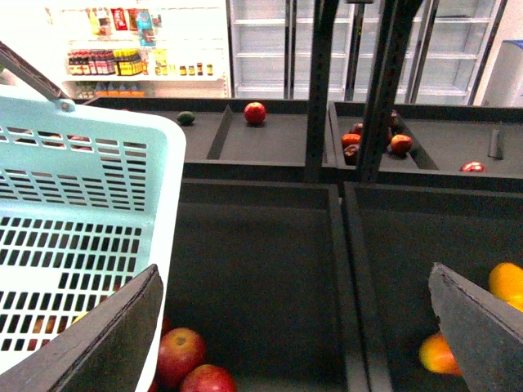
In the pointing direction, the distance still to close between the jaws and the turquoise basket @ [90, 156] is 11.0 in.
The side of the gripper that the turquoise basket @ [90, 156] is on is the left.
